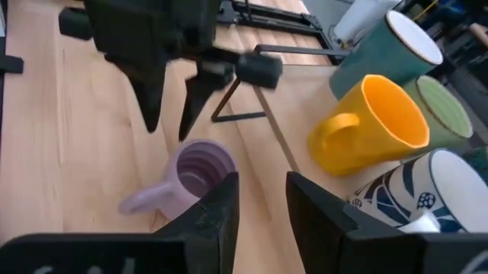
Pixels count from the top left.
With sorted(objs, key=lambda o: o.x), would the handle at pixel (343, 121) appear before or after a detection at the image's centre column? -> After.
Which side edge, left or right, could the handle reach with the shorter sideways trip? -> Right.
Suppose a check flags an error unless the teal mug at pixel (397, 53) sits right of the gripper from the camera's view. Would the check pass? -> Yes.
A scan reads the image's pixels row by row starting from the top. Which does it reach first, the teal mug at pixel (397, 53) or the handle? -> The teal mug.
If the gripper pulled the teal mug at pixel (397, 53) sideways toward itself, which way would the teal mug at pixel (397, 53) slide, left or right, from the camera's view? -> Left.
